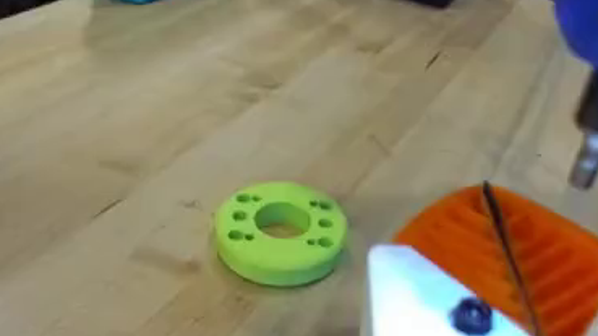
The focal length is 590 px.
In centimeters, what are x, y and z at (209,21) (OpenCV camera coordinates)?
(-10.5, -17.3, 71.2)

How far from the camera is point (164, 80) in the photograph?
1.933 ft

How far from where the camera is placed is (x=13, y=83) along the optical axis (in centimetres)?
56.2

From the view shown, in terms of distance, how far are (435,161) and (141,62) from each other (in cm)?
31.6

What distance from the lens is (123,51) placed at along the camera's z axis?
24.99 inches

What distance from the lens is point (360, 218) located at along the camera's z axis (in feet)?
1.445

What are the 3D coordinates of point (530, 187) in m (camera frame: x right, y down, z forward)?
(0.197, 0.017, 0.489)

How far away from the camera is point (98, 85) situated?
0.574 metres

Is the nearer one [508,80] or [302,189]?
[302,189]

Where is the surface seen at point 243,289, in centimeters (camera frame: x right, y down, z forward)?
(-3.4, 7.7, 37.7)

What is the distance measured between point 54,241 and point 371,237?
215 millimetres

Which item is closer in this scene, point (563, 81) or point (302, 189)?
point (302, 189)

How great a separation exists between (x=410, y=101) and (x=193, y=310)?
1.081 feet

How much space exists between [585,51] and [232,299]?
0.309m

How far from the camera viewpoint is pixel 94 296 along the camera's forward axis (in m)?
0.367

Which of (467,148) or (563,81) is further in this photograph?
(563,81)

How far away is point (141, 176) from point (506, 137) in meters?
0.332

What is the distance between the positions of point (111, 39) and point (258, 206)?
1.121 ft

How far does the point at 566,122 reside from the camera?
584 mm

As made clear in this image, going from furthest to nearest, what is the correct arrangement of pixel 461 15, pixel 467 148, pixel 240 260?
1. pixel 461 15
2. pixel 467 148
3. pixel 240 260

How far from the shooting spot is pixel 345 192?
46.5 cm

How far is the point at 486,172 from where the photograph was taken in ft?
1.645

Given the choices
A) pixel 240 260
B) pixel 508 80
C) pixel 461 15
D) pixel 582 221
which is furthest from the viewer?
pixel 461 15
